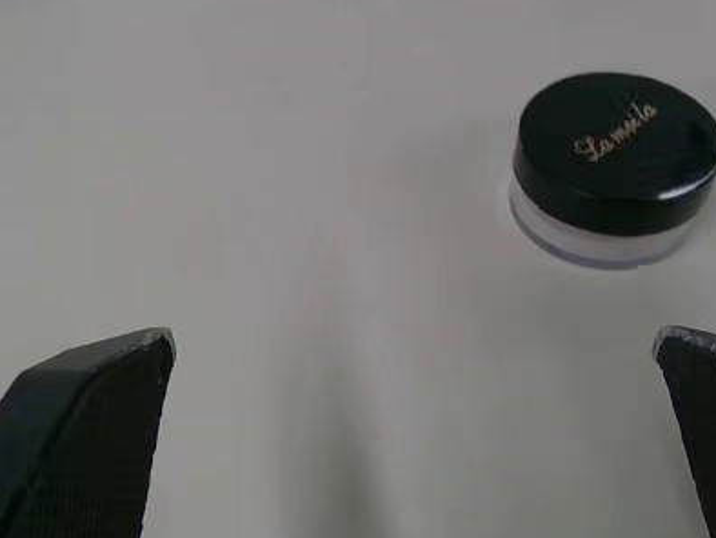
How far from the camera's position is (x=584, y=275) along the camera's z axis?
180mm

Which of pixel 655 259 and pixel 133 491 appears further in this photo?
pixel 655 259

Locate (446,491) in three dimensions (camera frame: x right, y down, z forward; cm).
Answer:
(1.8, 4.5, 14.6)

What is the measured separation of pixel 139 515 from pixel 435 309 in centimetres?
10.4

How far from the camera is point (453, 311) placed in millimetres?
175

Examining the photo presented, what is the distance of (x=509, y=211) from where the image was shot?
0.641ft

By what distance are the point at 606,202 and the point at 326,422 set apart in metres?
0.085

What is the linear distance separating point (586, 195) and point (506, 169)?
3.6cm

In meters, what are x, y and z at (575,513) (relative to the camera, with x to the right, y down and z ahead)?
(0.043, 0.048, 0.139)

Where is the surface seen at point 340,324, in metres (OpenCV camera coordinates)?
(-0.004, 0.013, 0.175)

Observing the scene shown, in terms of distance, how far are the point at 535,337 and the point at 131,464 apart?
111 millimetres

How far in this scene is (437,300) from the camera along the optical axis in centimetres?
17.8

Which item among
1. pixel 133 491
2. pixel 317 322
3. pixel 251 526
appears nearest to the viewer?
pixel 133 491

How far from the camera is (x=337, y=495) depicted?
0.147 m

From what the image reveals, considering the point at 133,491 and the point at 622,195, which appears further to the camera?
the point at 622,195

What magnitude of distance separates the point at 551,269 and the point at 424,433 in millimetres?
56

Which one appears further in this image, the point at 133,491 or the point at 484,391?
the point at 484,391

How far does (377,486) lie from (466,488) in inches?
0.72

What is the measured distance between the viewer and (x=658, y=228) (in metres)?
0.178

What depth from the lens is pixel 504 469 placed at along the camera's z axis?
0.148m

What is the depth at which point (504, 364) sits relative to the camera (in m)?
0.165

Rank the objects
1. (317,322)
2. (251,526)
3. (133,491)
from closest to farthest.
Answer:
(133,491), (251,526), (317,322)

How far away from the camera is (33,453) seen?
6.2 centimetres
